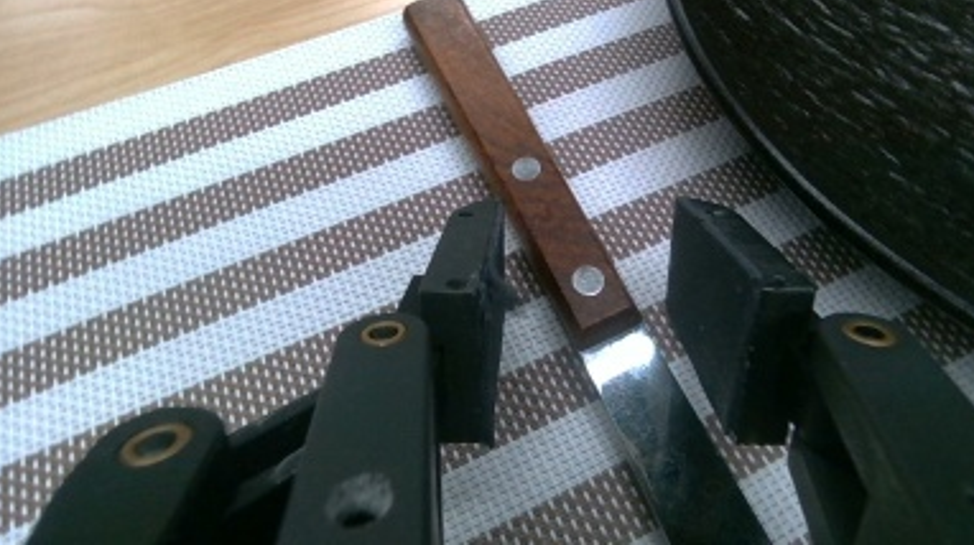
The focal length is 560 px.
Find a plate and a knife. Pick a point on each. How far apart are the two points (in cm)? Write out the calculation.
Plate: pixel (911, 100), depth ≈ 11.9 cm
Knife: pixel (546, 233), depth ≈ 10.8 cm
Difference across the image ≈ 8.5 cm
Depth difference = 11.9 − 10.8 = 1.1 cm
Total distance = √(difference across the image² + depth difference²) = √(8.5² + 1.1²) = 8.6 cm
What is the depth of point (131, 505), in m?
0.049
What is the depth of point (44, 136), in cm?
13.2
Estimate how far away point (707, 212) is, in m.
0.087
